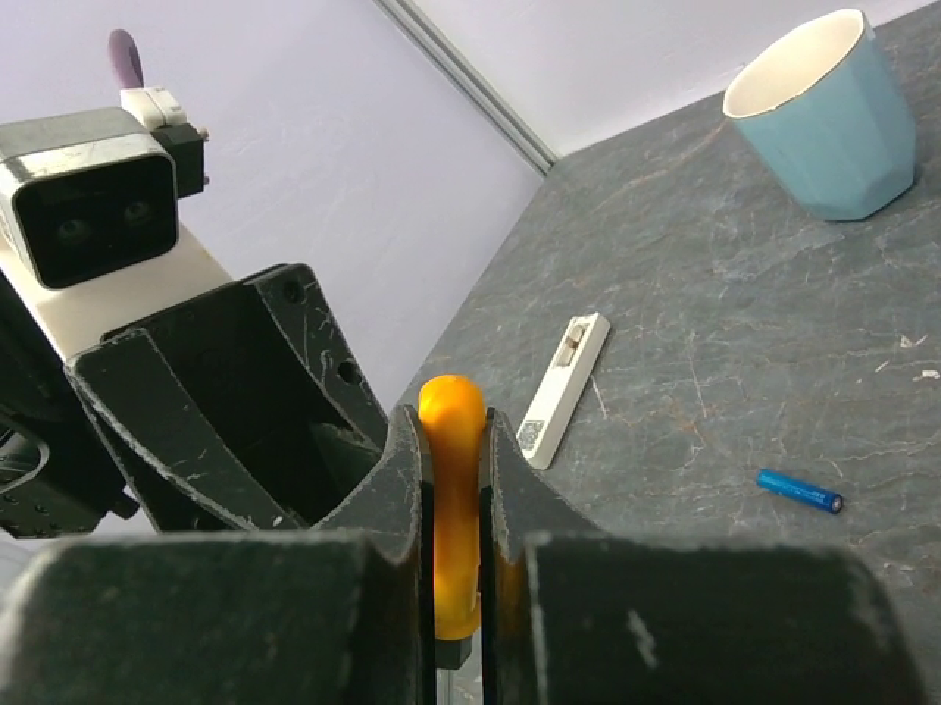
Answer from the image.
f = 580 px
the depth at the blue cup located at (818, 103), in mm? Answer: Somewhere near 316 mm.
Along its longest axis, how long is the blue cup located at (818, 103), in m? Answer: around 0.126 m
